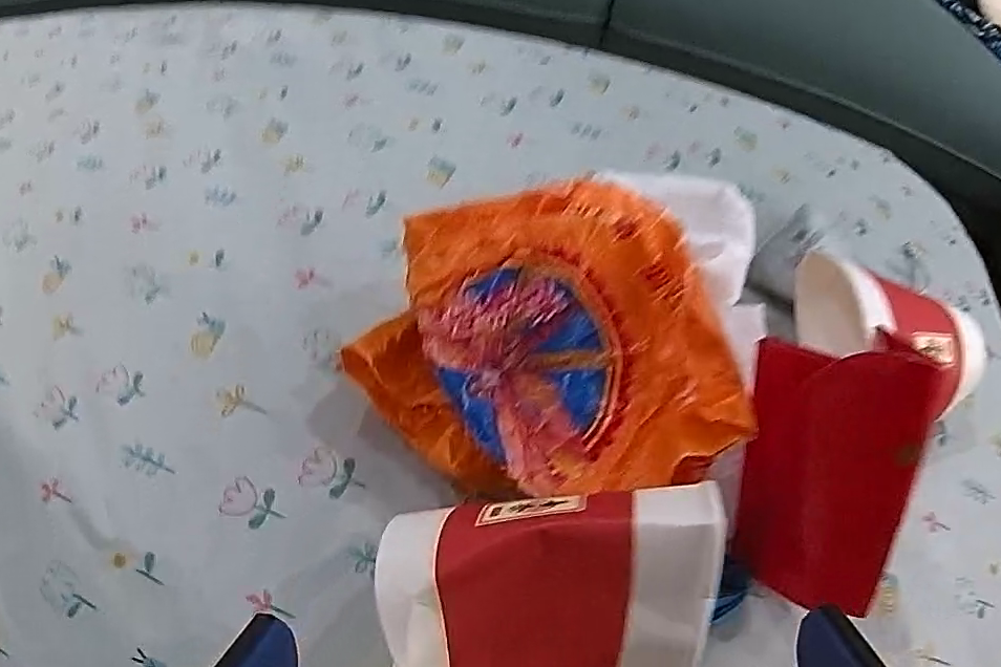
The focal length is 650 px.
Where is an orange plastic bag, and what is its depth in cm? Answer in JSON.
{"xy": [559, 354], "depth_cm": 20.1}
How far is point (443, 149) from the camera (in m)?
0.306
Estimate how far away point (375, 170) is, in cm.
29.2
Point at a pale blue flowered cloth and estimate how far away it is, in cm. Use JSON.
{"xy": [35, 425], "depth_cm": 20.0}
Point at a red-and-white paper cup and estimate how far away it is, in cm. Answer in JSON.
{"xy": [845, 302], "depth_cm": 24.5}
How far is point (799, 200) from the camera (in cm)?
34.0
